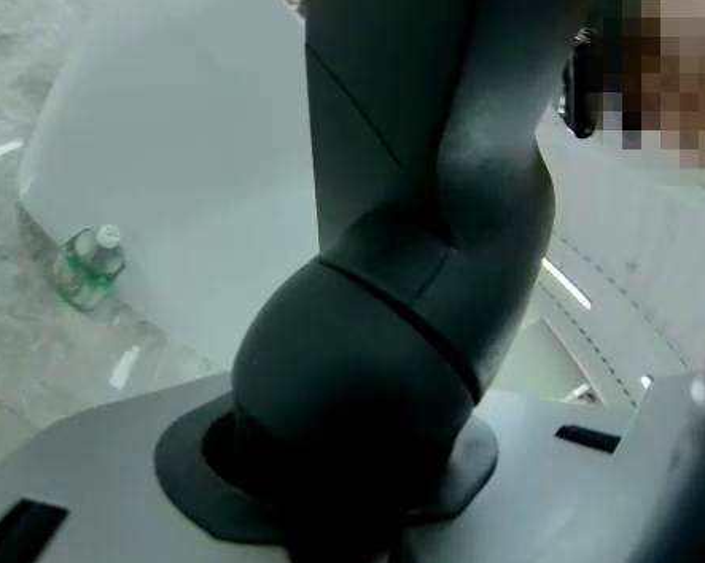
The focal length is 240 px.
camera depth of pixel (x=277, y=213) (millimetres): 311
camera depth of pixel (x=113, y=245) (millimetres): 242
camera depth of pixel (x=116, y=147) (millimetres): 202
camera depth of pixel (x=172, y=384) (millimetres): 420
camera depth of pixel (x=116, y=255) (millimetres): 273
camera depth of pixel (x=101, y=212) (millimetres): 251
